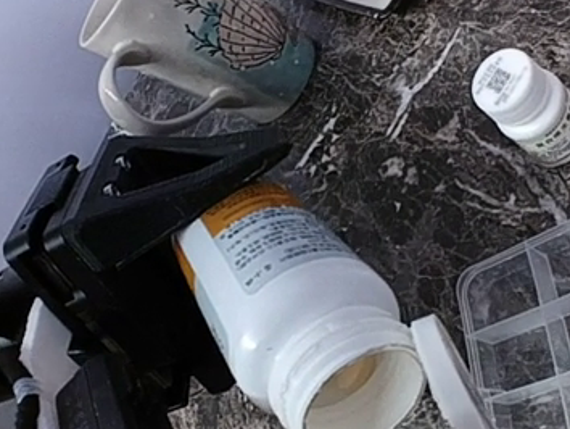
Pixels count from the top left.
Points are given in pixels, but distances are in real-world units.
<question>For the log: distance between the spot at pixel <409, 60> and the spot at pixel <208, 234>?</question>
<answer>7 inches</answer>
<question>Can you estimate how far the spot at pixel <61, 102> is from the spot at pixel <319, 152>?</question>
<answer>20 inches</answer>
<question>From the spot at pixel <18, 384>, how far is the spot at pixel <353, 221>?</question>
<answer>7 inches</answer>
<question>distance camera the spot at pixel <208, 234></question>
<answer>7 inches</answer>
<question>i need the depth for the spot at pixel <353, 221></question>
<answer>11 inches</answer>
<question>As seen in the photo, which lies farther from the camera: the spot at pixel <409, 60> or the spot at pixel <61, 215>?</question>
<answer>the spot at pixel <409, 60></answer>
